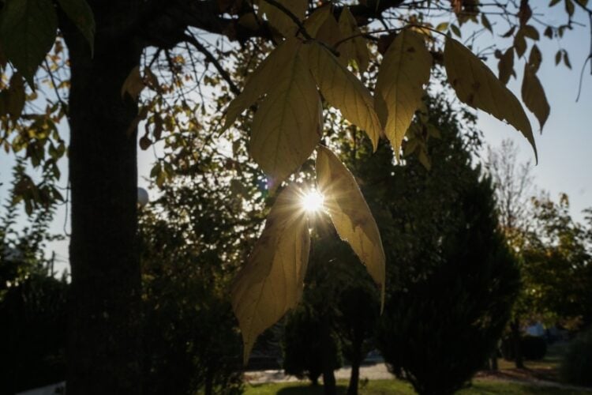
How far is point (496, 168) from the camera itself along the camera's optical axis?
28812mm

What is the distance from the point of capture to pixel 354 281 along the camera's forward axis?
29.8 feet

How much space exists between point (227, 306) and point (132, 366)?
3729 millimetres

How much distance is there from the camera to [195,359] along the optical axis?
6.83 meters

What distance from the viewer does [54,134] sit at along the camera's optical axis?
5.31 meters

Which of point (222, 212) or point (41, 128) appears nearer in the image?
point (41, 128)

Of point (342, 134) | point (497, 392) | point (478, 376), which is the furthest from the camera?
point (478, 376)

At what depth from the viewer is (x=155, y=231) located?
828 cm

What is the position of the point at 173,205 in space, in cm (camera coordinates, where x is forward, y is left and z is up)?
(860, 190, -13)

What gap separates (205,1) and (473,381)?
720 inches

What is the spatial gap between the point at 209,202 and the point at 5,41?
25.4 ft

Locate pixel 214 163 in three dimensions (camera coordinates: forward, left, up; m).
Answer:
(6.76, 0.99, 0.41)

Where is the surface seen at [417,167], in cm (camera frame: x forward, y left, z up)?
(970, -213, 53)

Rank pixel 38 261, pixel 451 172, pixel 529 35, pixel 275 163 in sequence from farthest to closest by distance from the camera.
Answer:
pixel 38 261, pixel 451 172, pixel 529 35, pixel 275 163

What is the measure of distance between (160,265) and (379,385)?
450 inches

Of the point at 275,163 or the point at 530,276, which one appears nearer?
the point at 275,163

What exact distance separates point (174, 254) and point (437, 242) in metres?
5.73

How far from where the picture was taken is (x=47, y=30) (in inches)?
31.1

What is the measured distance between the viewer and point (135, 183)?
3770 mm

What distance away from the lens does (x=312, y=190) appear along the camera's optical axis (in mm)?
892

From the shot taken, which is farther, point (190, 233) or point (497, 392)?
point (497, 392)

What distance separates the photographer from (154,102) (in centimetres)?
417

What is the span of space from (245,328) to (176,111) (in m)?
6.01
